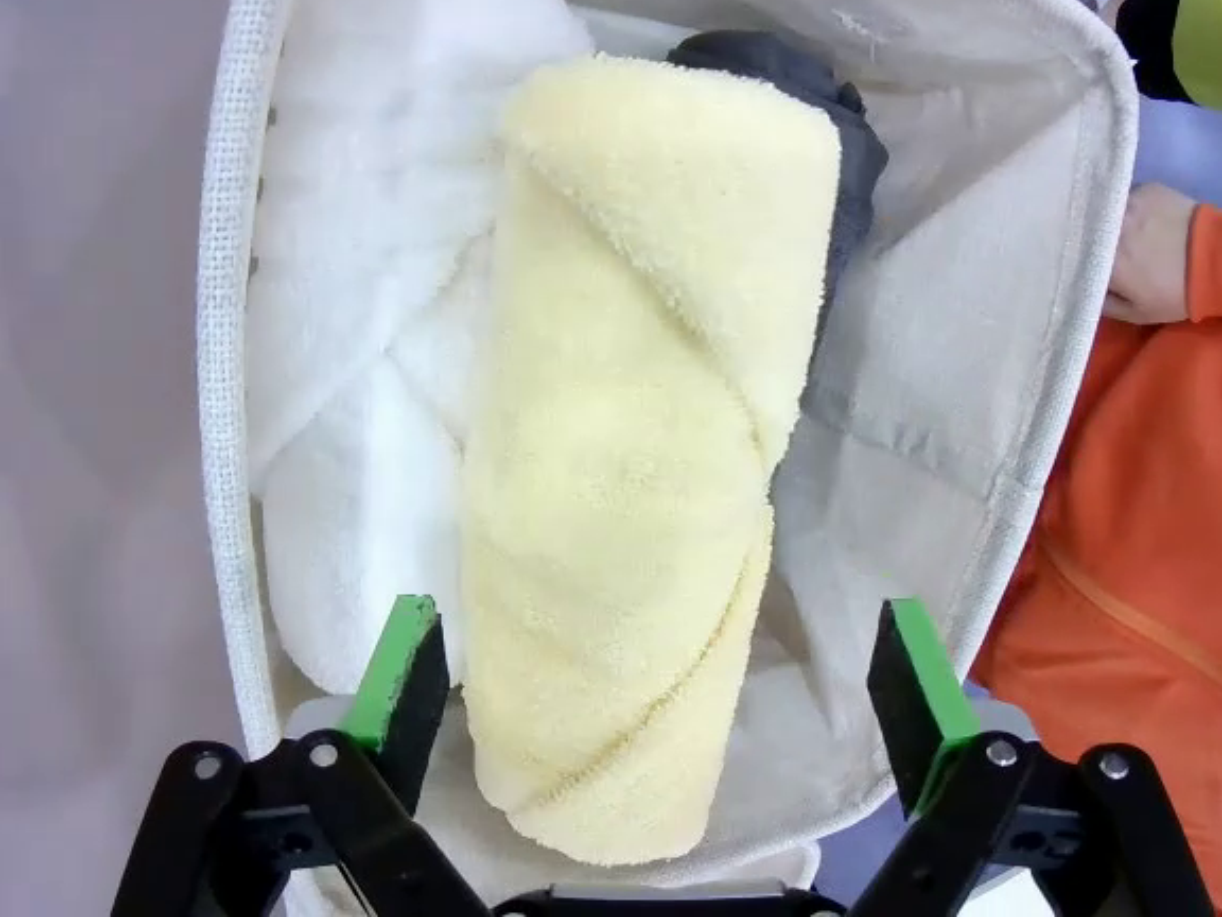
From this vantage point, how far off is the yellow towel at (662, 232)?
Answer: 5.4 in
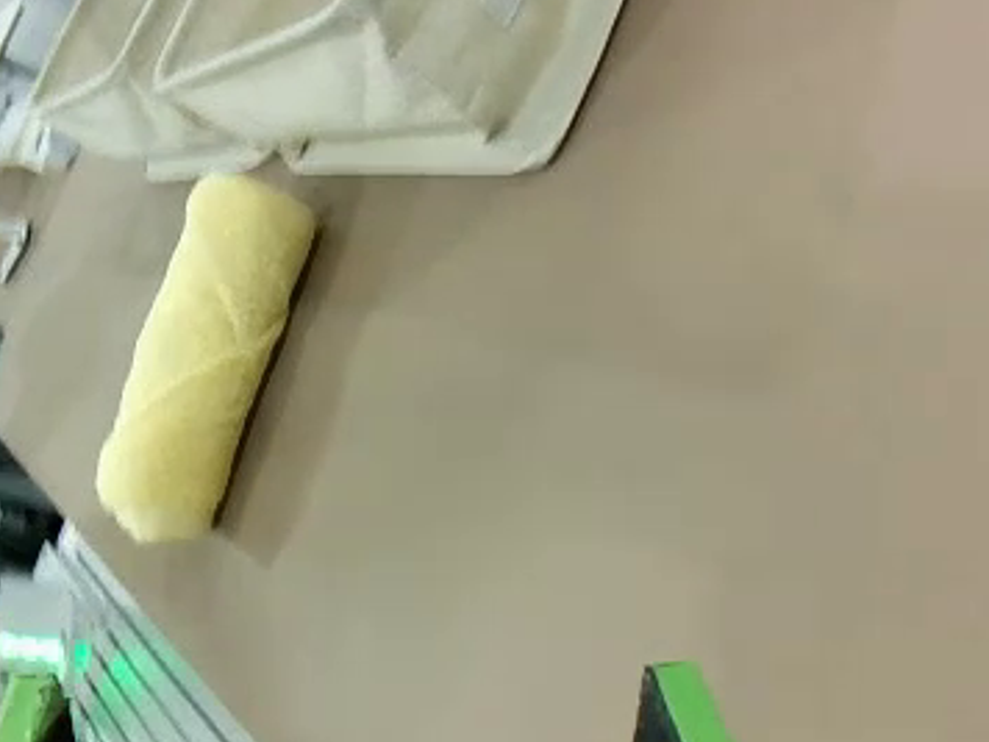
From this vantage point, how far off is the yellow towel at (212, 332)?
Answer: 22.7 in
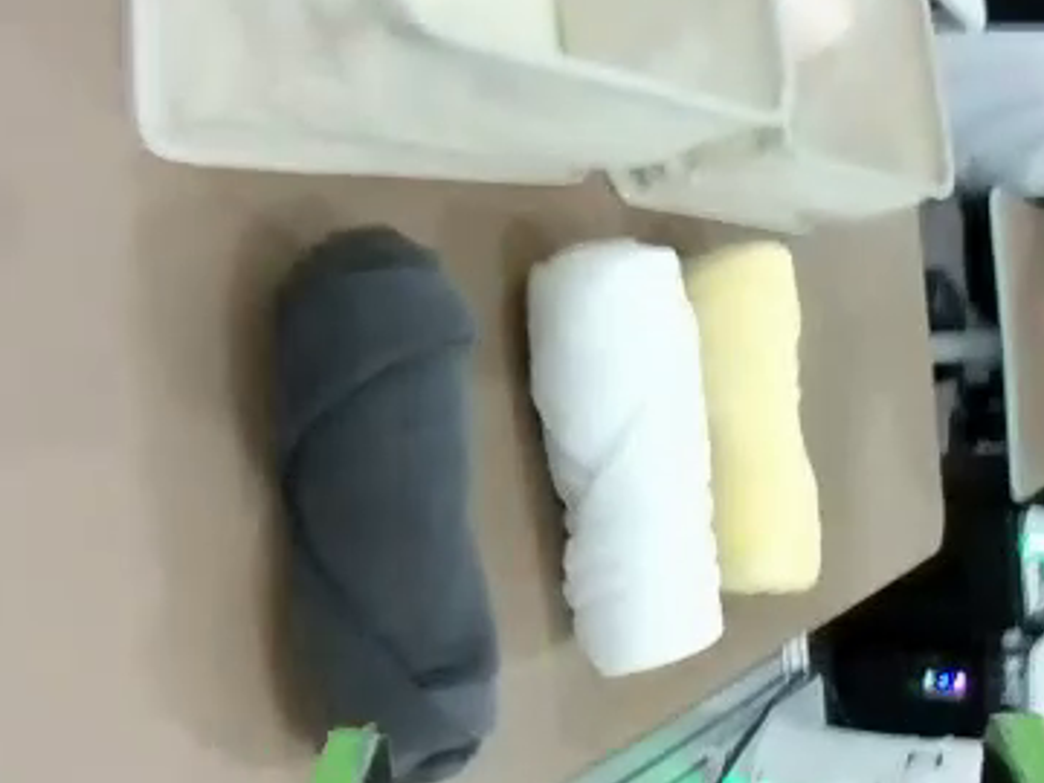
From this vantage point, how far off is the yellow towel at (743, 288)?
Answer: 23.8 in
